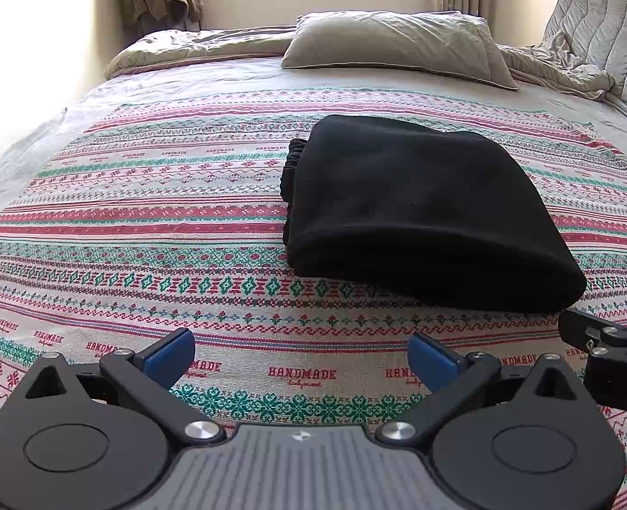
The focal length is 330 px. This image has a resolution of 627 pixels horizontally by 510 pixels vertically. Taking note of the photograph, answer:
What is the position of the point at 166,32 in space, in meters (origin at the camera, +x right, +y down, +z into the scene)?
(-0.672, -1.037, 1.195)

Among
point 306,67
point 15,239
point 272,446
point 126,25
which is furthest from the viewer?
point 126,25

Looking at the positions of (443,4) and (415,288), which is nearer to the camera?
(415,288)

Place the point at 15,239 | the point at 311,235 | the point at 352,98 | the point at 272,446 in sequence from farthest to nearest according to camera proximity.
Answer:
the point at 352,98 > the point at 15,239 > the point at 311,235 > the point at 272,446

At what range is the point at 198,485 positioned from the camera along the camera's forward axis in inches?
1.74

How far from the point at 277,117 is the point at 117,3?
214.3cm

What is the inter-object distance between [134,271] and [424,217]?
0.770 ft

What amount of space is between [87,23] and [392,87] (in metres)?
1.928

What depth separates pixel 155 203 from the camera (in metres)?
0.333

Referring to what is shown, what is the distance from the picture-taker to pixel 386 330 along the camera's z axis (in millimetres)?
216

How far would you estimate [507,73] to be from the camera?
2.230ft

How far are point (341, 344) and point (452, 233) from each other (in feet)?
0.323

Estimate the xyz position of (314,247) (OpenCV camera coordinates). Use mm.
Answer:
(1, -5, 205)

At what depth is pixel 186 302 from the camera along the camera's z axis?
0.237 meters

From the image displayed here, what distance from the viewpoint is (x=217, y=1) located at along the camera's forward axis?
180.5 cm

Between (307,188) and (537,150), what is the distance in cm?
41.2

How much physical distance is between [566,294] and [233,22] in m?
2.510

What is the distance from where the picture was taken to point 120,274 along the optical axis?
258 millimetres

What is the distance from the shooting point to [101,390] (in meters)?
0.080

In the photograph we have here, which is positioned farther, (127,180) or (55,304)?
(127,180)

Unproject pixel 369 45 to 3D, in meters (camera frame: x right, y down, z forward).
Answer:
(0.154, -0.551, 0.755)

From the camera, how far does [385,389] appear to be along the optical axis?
18.5 cm

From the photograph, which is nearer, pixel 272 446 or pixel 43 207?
pixel 272 446
